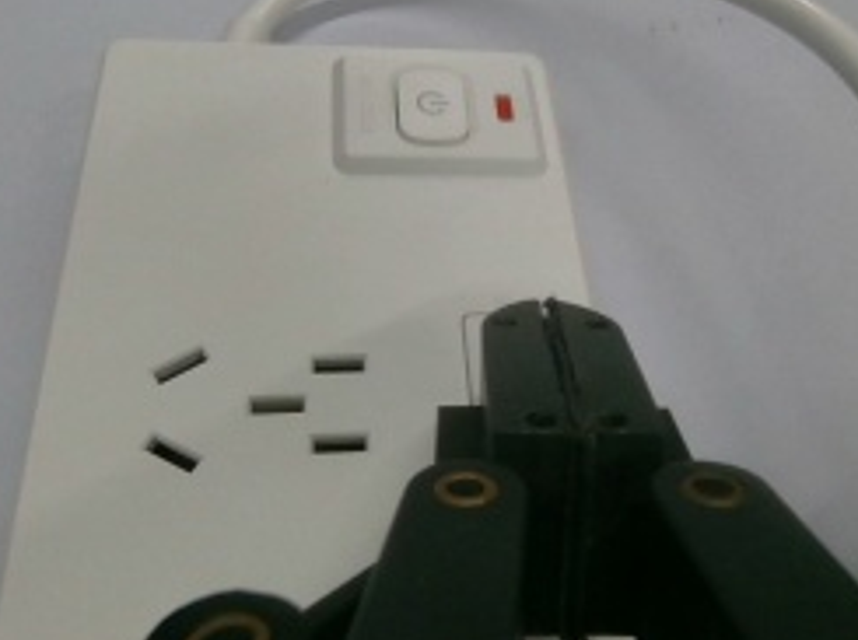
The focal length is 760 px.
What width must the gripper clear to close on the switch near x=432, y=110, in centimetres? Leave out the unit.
1.3
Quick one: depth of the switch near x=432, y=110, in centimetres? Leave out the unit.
13.9
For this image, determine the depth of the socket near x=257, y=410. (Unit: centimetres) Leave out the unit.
11.0
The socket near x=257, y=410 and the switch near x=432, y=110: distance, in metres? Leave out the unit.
0.064
